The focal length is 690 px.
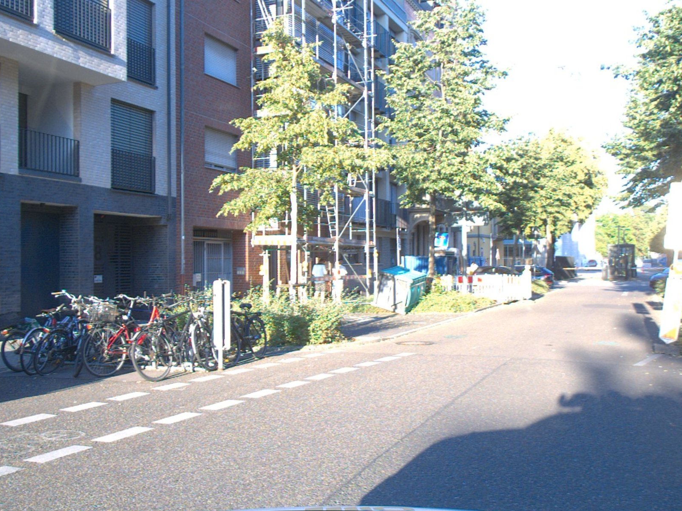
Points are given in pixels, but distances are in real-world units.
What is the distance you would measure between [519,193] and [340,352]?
28693 mm

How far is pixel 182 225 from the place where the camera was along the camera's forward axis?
784 inches

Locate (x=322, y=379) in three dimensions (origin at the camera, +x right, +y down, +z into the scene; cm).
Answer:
(-26, 161, 937)

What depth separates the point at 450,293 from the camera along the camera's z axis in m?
24.9

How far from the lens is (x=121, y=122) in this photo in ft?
59.0

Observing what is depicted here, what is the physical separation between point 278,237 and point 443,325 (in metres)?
6.81

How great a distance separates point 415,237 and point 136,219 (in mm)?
23773

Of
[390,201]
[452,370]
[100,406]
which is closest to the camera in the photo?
[100,406]

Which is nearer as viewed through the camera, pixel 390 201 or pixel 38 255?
pixel 38 255

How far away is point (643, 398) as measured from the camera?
7806 millimetres

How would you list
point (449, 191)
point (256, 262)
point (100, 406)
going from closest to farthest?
point (100, 406) < point (256, 262) < point (449, 191)

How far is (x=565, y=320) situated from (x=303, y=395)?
12.6 metres

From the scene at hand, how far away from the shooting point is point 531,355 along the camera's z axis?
11.6 metres

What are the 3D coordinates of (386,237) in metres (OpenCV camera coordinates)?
(2.39, -0.91, 36.15)

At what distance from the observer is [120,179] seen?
17.9 metres

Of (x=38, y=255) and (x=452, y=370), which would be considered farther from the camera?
(x=38, y=255)

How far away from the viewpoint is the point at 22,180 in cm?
1474

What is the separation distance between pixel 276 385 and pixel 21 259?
8604mm

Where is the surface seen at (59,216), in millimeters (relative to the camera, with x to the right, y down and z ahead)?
(-6788, -911, 16459)

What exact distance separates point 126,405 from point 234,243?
15.9 meters

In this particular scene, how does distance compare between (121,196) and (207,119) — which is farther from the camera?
(207,119)

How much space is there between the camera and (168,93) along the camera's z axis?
19.4 meters

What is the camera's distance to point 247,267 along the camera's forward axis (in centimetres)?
2354
